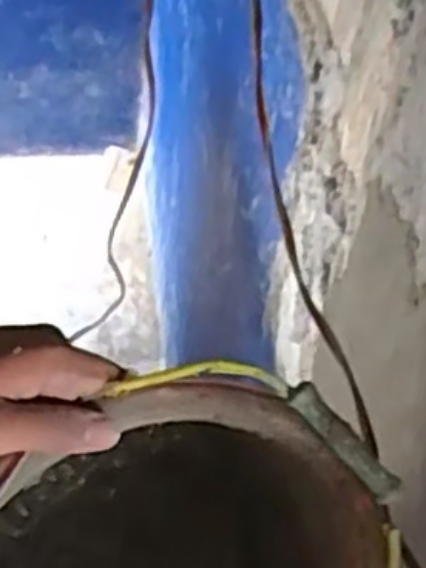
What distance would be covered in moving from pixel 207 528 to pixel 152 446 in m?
0.072

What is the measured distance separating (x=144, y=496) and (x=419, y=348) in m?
0.271

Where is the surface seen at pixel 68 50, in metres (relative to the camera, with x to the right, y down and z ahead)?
(-0.426, -0.681, 2.860)

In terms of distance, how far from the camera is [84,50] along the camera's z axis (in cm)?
286.9

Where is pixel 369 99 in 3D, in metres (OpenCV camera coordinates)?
(0.158, -0.186, 1.009)

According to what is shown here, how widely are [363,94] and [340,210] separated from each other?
5.24 inches

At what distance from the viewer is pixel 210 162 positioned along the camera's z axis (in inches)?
76.38

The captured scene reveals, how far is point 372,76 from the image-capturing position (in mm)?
1001

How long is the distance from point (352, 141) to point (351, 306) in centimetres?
21.8

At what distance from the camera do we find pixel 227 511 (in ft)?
2.247

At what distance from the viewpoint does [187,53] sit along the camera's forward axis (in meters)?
2.137

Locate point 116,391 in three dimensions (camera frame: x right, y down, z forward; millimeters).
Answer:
(-50, 56, 492)

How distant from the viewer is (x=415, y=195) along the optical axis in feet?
2.723

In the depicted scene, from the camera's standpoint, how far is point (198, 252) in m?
2.076

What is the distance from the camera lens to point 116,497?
0.695 metres

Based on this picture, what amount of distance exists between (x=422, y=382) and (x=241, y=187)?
35.52 inches

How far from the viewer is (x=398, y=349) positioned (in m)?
0.845

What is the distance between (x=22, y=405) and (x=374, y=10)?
0.681m
